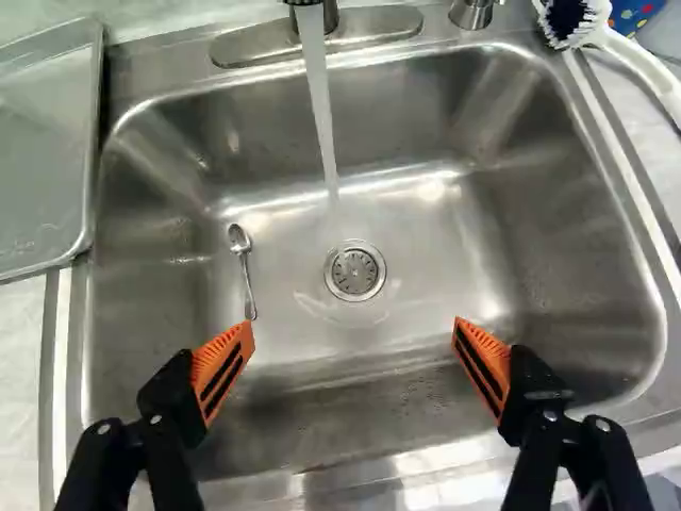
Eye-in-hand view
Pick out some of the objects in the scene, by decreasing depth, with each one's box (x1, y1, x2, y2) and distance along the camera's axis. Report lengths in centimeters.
metal sink drain: [325, 240, 386, 302], 46.6 cm
metal spoon: [228, 224, 258, 320], 45.7 cm
stainless steel sink: [43, 5, 681, 510], 44.8 cm

